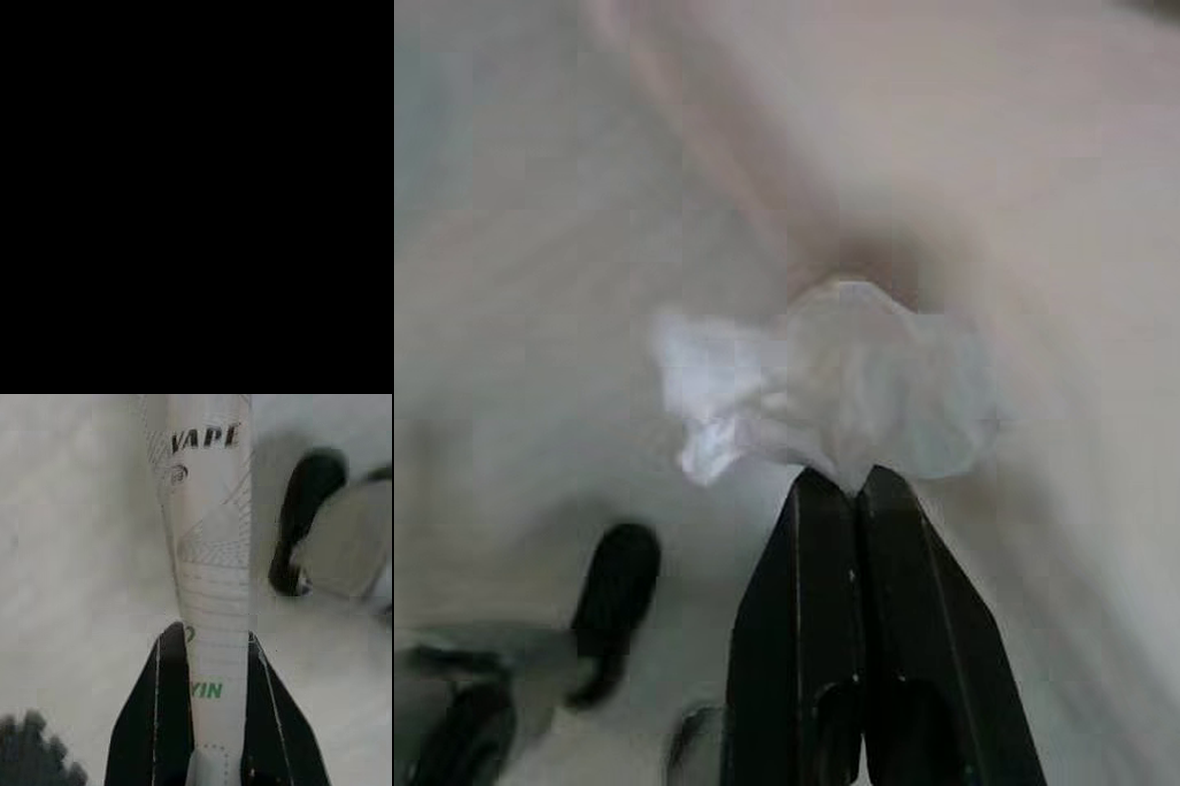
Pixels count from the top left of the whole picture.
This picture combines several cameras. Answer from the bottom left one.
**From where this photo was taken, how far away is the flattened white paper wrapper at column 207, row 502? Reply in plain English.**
It's 7 centimeters away.

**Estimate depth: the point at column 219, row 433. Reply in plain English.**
It's roughly 7 centimeters from the lens.

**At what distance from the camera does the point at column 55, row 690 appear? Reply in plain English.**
About 64 centimeters.

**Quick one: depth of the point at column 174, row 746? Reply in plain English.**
It's 7 centimeters away.

